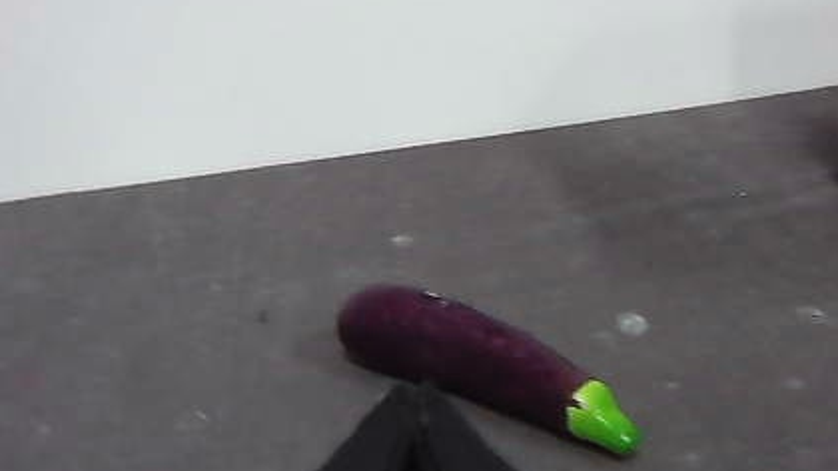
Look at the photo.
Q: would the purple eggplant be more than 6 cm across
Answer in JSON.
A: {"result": false}
